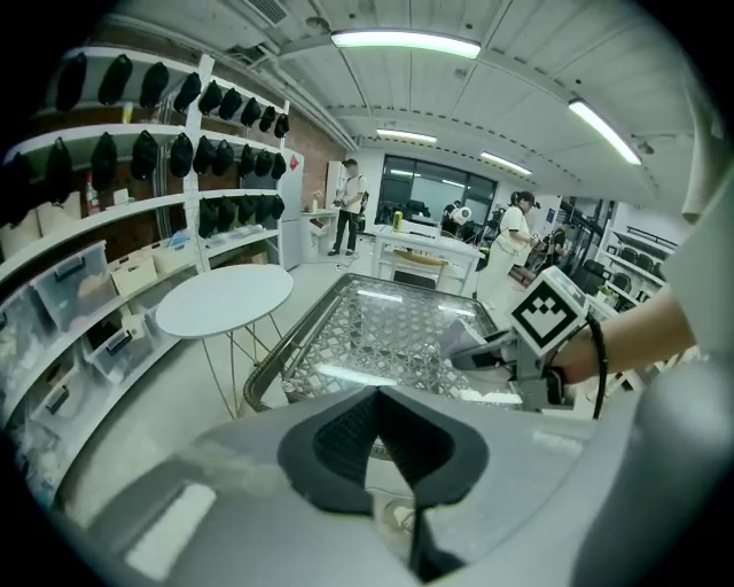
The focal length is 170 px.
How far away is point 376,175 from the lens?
4.155 m

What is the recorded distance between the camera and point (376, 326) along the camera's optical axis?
19.42 inches

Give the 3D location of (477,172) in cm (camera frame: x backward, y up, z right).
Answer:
(-362.7, 346.7, 282.6)

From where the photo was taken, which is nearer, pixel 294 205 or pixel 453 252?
pixel 453 252

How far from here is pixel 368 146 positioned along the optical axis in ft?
12.346

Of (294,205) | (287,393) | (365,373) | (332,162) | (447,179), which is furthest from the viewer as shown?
(447,179)

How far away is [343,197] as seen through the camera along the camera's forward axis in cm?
260.4

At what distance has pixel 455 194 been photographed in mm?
4123

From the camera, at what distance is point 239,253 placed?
1.688 metres

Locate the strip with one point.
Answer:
[461, 336]

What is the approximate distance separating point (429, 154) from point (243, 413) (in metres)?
5.785

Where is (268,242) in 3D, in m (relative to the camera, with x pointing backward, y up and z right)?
(-1.794, 0.679, -1.221)

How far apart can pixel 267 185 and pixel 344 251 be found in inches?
76.57

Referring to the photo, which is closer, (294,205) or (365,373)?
(365,373)

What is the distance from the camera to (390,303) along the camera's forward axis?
1.999ft

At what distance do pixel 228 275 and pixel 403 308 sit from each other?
710 millimetres

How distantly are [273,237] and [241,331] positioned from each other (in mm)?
1156

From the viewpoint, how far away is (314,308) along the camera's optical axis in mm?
504
